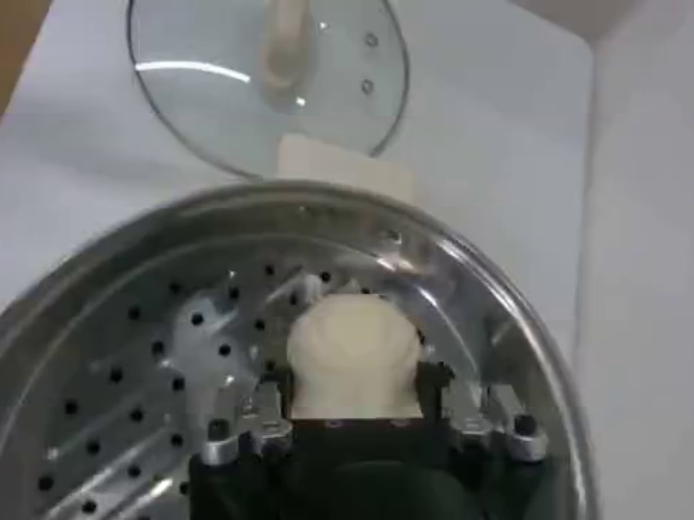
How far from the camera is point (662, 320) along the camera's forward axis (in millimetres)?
441

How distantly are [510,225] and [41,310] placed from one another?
460mm

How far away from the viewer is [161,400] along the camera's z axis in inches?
9.51

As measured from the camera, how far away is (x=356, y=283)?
28.7cm

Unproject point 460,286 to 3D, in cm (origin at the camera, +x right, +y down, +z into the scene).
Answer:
(6.0, 1.4, 24.9)

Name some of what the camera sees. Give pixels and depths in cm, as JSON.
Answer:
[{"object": "perforated tray", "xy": [132, 382], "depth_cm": 23.9}]

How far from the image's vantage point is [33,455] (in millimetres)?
215

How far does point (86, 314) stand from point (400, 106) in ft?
1.254

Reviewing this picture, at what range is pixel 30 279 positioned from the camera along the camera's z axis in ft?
1.191

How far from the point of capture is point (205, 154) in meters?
0.426

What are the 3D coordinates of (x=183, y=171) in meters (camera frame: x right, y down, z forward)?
(-0.150, -0.081, 0.419)

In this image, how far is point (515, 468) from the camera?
123mm

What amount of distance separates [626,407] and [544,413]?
266 mm

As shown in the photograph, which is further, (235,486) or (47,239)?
(47,239)

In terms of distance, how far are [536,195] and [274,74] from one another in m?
0.322

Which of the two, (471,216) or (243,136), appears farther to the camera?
(471,216)

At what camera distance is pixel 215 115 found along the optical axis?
0.438 meters
